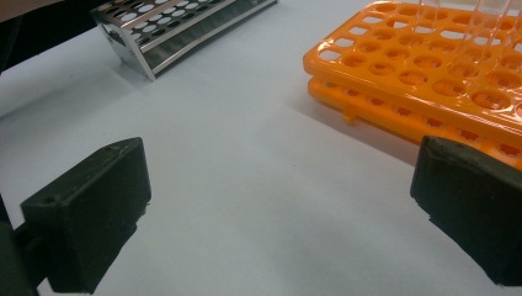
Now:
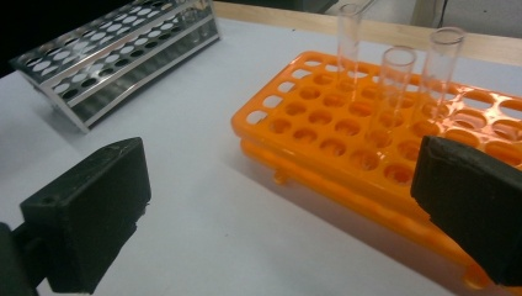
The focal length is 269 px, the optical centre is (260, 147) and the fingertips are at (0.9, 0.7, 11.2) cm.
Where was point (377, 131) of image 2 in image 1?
[462, 64]
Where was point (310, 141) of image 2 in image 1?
[388, 72]
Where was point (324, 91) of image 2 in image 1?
[399, 33]
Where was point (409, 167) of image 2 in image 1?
[500, 92]
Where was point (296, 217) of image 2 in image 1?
[364, 153]
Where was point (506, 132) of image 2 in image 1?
out of view
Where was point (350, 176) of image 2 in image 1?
[431, 103]
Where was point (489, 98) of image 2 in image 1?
out of view
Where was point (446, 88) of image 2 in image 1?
out of view
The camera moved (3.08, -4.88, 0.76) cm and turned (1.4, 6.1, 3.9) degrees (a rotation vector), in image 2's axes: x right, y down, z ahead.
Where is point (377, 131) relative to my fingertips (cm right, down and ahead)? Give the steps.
In image 1: (462, 64)
Lens distortion: small
Corrected for the turn = (462, 64) rotated by (-1.4, -6.1, -3.9) degrees = (414, 65)
Parallax in y = 65 − 131 = -66 px
Pixels from centre = 65 − 147 = -82 px
Depth = (focal length × move down − pixels from centre × move ahead) ÷ parallax = (269 × (-4.88) − (-82) × 0.76) ÷ (-66) = (-1312.72 − (-62.32)) ÷ (-66) = -1250.4 ÷ (-66) = 18.9 cm
Right of the camera = (x − centre x) × depth ÷ focal length = (377 − 260) × 18.9 ÷ 269 = 8.2 cm
Down from the camera = (y − centre y) × depth ÷ focal length = (131 − 147) × 18.9 ÷ 269 = -1.1 cm
From the fingertips = (right, down, depth) − fingertips = (8.2, -1.1, 18.9) − (0.9, 0.7, 11.2) = (7.3, -1.8, 7.7) cm
Between the fingers? no
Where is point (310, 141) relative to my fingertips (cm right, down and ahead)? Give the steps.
In image 1: (388, 72)
Lens distortion: small
Corrected for the turn = (388, 72) rotated by (-1.4, -6.1, -3.9) degrees = (349, 75)
Parallax in y = 75 − 141 = -66 px
Pixels from centre = 75 − 147 = -72 px
Depth = (focal length × move down − pixels from centre × move ahead) ÷ parallax = (269 × (-4.88) − (-72) × 0.76) ÷ (-66) = (-1312.72 − (-54.72)) ÷ (-66) = -1258 ÷ (-66) = 19.1 cm
Right of the camera = (x − centre x) × depth ÷ focal length = (310 − 260) × 19.1 ÷ 269 = 3.6 cm
Down from the camera = (y − centre y) × depth ÷ focal length = (141 − 147) × 19.1 ÷ 269 = -0.4 cm
From the fingertips = (right, down, depth) − fingertips = (3.6, -0.4, 19.1) − (0.9, 0.7, 11.2) = (2.7, -1.1, 7.9) cm
Between the fingers? no
